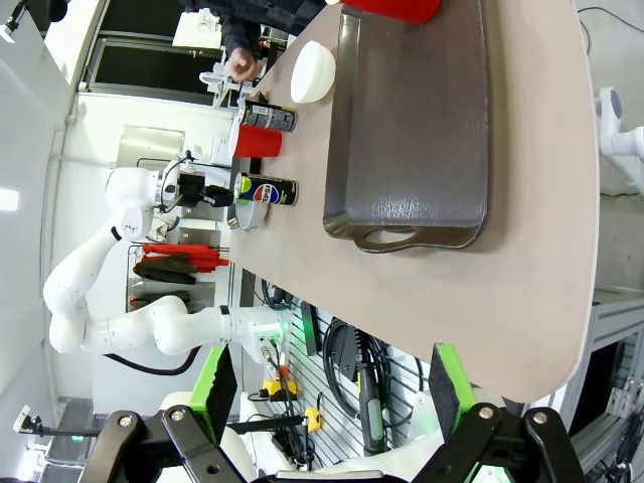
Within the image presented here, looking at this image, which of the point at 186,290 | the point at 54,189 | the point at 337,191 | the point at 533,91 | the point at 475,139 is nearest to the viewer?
the point at 533,91

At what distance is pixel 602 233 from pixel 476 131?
89.0 centimetres

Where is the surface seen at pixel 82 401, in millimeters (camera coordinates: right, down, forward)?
(-3226, 2009, 3752)

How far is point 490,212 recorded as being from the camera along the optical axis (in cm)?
28.5

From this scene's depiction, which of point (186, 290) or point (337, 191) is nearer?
point (337, 191)

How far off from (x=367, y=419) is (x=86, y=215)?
4.436 metres

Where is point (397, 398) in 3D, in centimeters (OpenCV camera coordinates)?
(12.6, 26.5, 60.2)

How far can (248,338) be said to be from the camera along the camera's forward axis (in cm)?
108.1

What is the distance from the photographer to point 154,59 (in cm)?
400.3

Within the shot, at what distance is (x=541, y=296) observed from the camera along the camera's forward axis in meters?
0.235

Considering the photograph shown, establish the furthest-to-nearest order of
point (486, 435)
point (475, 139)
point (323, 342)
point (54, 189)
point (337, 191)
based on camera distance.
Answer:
point (54, 189) → point (323, 342) → point (337, 191) → point (475, 139) → point (486, 435)

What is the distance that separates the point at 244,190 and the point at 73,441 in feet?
14.175

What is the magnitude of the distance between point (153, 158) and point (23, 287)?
7.300 feet

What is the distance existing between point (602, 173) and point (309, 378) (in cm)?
105.1

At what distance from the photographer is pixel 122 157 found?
394.7 cm

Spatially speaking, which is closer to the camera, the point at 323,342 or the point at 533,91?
the point at 533,91

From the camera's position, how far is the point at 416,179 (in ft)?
1.215

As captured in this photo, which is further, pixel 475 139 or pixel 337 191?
pixel 337 191

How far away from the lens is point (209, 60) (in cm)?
431.0

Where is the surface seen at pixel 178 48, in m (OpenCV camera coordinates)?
(-1.959, -2.649, 4.047)

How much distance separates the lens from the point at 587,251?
0.202 metres

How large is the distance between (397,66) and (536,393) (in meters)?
0.381

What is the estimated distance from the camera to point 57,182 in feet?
11.753
